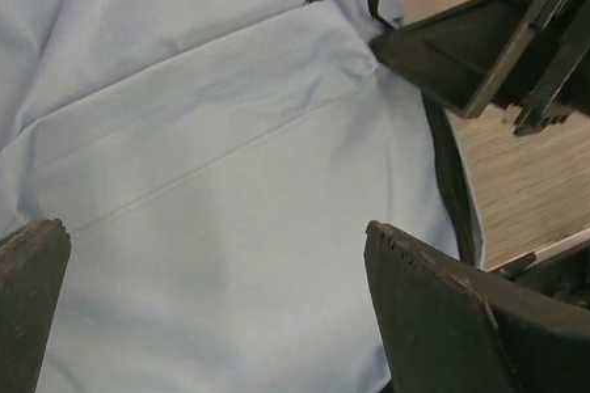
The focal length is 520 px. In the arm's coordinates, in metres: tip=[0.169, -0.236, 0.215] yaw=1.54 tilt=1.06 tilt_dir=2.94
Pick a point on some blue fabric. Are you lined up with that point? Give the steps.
Blue fabric: at (78, 39)
Spot straight below the gripper: (148, 241)
Error right in the picture: about -0.041 m
Error up in the picture: about 0.090 m
Picture right, in the arm's axes = (cos(yaw), sin(yaw)) = (cos(1.54), sin(1.54)) = (0.031, 1.000)
Picture up, in the arm's axes = (-sin(yaw), cos(yaw)) = (-1.000, 0.031)
Move = error right * picture right + error up * picture up = -0.041 * (0.031, 1.000) + 0.090 * (-1.000, 0.031) = (-0.091, -0.038) m
Goal = tip + move = (0.169, -0.236) + (-0.091, -0.038) = (0.078, -0.274) m
Length of the move = sqrt((-0.091)^2 + (-0.038)^2) = 0.099 m
Lined up (within 0.02 m)? 0.099 >= 0.02, so no
